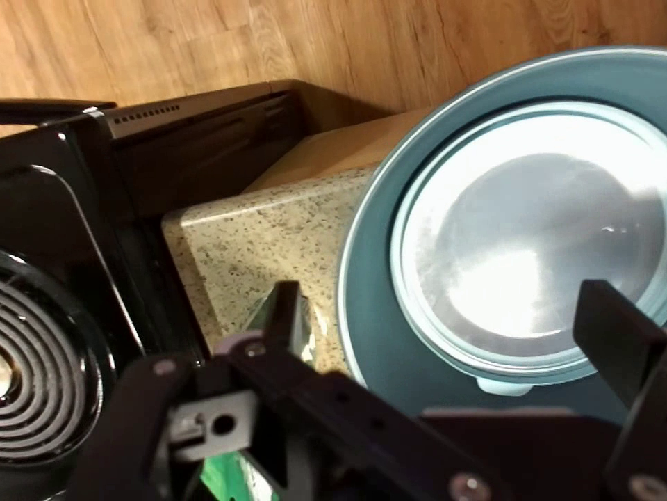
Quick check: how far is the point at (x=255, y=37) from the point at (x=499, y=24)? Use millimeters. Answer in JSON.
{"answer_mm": 554}
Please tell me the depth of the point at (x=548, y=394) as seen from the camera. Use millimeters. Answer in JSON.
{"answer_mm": 405}
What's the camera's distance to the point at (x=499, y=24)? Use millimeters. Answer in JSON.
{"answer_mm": 1131}
